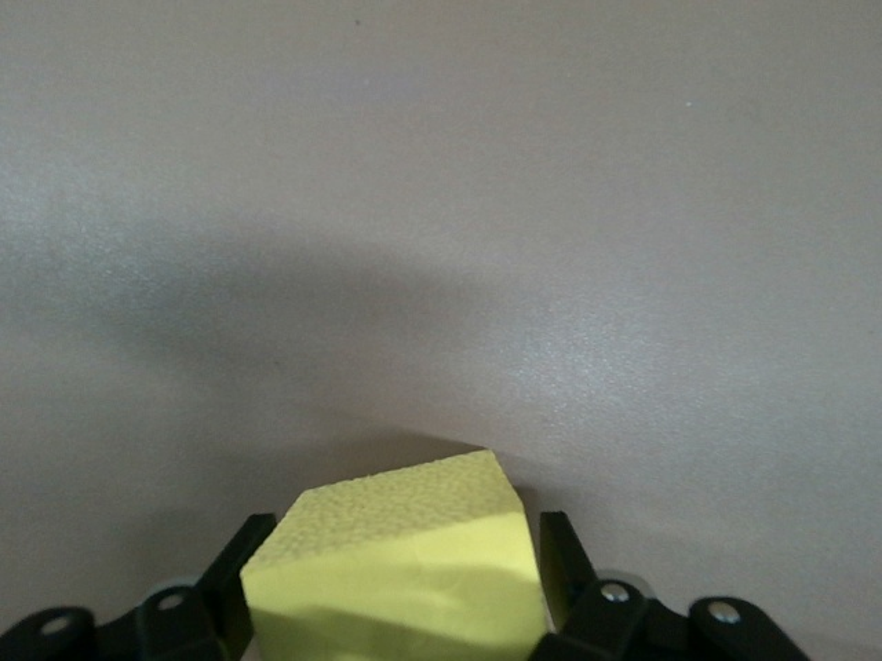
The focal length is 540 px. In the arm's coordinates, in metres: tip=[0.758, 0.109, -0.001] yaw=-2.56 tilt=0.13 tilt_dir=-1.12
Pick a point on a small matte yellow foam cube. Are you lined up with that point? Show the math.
Small matte yellow foam cube: pixel (408, 563)
Going straight down, the gripper lands at: (409, 526)
Error right in the image ≈ 0.002 m
Error up in the image ≈ 0.013 m (measured in the arm's xy plane; from this camera angle, the point appears below the landing spot)
Image right, in the arm's axes = (cos(yaw), sin(yaw)) = (cos(-2.56), sin(-2.56)) = (-0.836, -0.549)
Image up, in the arm's axes = (-sin(yaw), cos(yaw)) = (0.549, -0.836)
Move = error right × image right + error up × image up = 0.002 × (-0.836, -0.549) + 0.013 × (0.549, -0.836) = (0.005, -0.012) m
Target = tip + move = (0.758, 0.109) + (0.005, -0.012) = (0.763, 0.097) m
Length of the move = √(0.005² + (-0.012)²) = 0.013 m
Lined up (within 0.02 m)? 0.013 < 0.02, so yes
